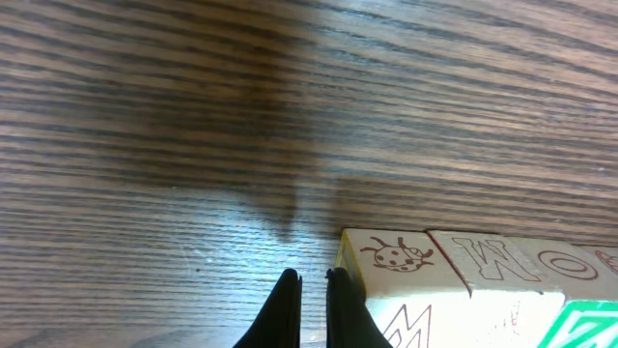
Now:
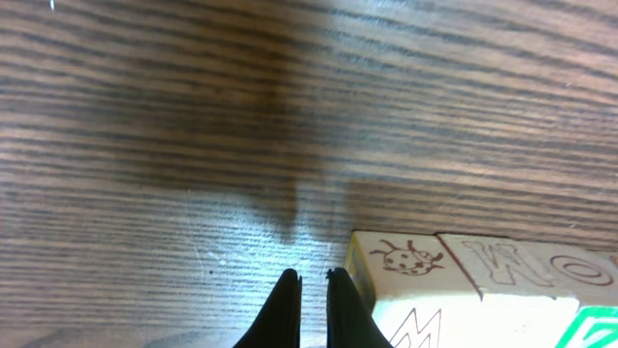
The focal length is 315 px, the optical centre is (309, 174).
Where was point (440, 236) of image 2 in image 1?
[431, 233]
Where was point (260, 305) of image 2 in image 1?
[249, 303]
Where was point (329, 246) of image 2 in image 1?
[317, 242]
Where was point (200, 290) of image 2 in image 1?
[187, 288]
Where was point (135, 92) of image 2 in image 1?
[116, 87]
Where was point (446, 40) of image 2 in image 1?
[432, 35]
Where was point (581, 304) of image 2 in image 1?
[567, 298]
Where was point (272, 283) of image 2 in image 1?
[261, 281]
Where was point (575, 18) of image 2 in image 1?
[559, 14]
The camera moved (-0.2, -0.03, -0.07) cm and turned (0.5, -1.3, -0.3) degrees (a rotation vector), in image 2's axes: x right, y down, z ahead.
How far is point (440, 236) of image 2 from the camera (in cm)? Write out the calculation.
Same point in image 1: (431, 233)
Lens distortion: small
Without the rotation = (431, 233) rotated by (-0.5, 1.3, 0.3) degrees = (439, 237)
Shift in x = 439 - 440 = -1 px, too small to triangulate
Depth ≈ 10.9 cm
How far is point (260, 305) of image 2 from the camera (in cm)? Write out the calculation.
Same point in image 1: (249, 303)
Lens distortion: small
Without the rotation = (249, 303) rotated by (-0.5, 1.3, 0.3) degrees = (255, 305)
Shift in x = 255 - 260 = -5 px, too small to triangulate
Depth ≈ 11.9 cm
